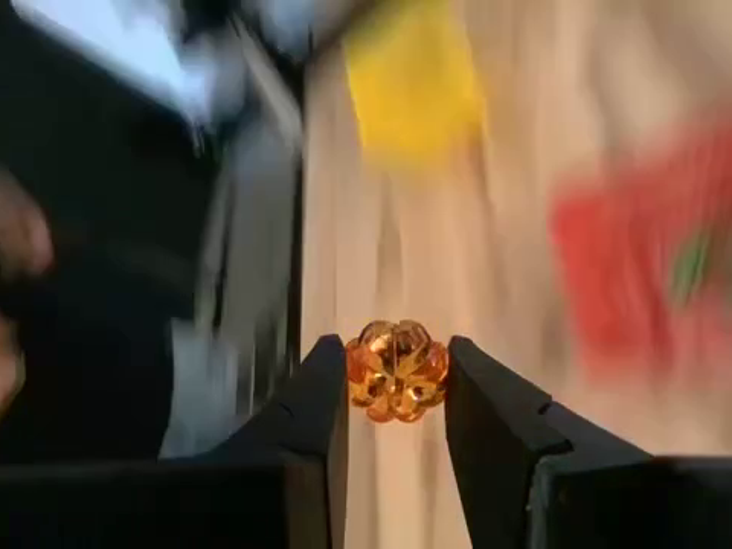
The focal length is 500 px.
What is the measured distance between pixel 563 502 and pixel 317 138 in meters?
0.594

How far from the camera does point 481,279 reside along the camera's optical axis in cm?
37.6

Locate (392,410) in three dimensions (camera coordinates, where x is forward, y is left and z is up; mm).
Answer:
(100, -5, -28)

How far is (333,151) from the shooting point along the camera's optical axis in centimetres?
57.4

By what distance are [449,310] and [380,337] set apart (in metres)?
0.295

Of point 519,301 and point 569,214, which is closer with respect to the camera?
point 569,214

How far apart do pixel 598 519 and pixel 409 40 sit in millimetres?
519

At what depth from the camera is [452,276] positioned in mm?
395

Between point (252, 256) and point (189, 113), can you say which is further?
point (189, 113)

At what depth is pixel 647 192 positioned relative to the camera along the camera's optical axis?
0.310 metres

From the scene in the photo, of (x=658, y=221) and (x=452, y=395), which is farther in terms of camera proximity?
(x=658, y=221)

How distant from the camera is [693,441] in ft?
0.831

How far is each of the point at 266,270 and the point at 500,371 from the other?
0.511 meters

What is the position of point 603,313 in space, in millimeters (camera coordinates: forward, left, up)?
(299, -143, -24)

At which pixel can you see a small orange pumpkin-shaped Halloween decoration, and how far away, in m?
(397, 380), 0.097 m

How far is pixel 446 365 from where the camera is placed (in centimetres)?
9.5

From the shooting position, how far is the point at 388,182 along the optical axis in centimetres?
49.0

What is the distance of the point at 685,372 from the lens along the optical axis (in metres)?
0.266
